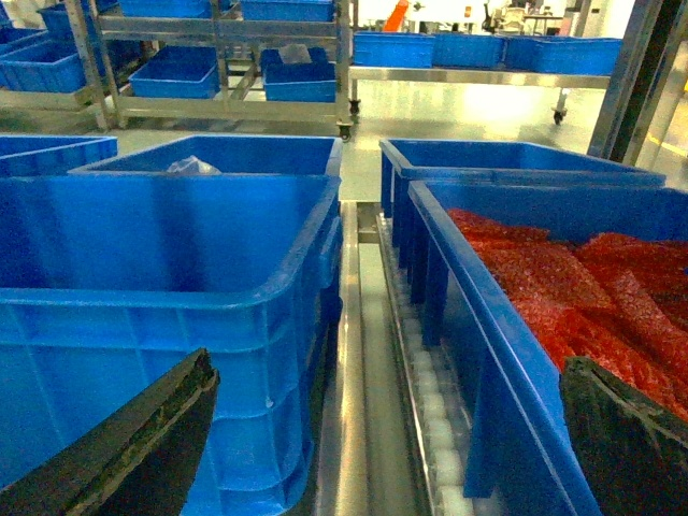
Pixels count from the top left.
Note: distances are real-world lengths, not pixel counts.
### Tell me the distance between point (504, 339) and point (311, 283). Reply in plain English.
Measured point to point, point (504, 339) and point (311, 283) are 15 centimeters apart.

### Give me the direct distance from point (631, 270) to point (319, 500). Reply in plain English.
Taking depth into account, point (631, 270) and point (319, 500) are 42 centimeters apart.

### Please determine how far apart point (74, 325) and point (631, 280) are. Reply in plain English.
The distance from point (74, 325) to point (631, 280) is 48 centimeters.

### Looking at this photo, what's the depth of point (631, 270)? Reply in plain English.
From the lens, point (631, 270) is about 49 centimeters away.

